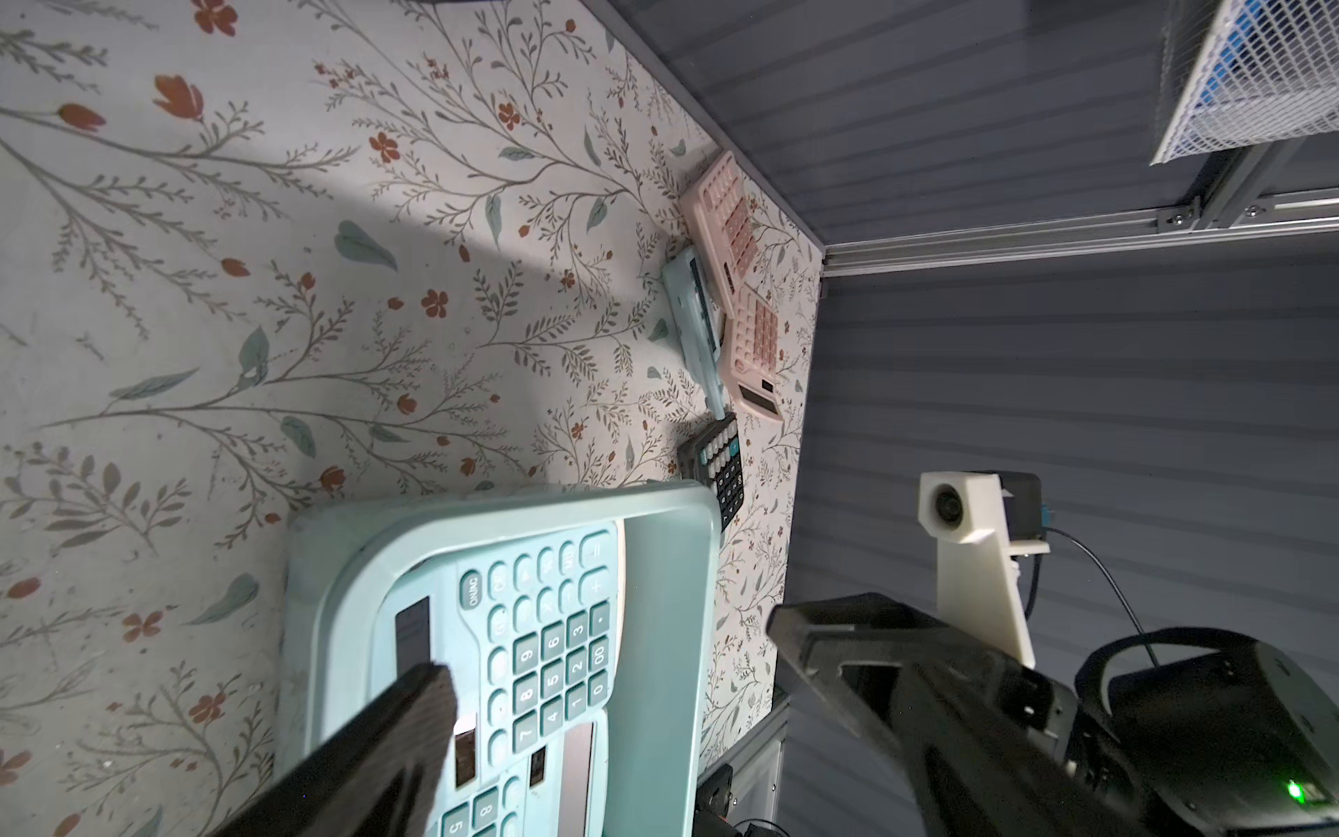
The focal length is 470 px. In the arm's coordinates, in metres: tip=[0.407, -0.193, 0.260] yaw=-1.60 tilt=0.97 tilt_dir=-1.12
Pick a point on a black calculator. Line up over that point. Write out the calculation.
Black calculator: pixel (708, 455)
Where the gripper would land: (296, 502)
Error right in the picture ~ 0.351 m
Error up in the picture ~ -0.017 m, after correcting for the viewing angle (in raw pixels, the point is above the landing spot)
Picture right, in the arm's axes = (cos(yaw), sin(yaw)) = (cos(-1.60), sin(-1.60)) = (-0.029, -1.000)
Picture up, in the arm's axes = (-sin(yaw), cos(yaw)) = (1.000, -0.029)
Move = error right * picture right + error up * picture up = 0.351 * (-0.029, -1.000) + (-0.017) * (1.000, -0.029) = (-0.027, -0.351) m
New position = tip + move = (0.407, -0.193) + (-0.027, -0.351) = (0.380, -0.544) m
Length of the move = sqrt((-0.027)**2 + (-0.351)**2) = 0.352 m
Lined up before moving (within 0.02 m)? 0.352 >= 0.02, so no
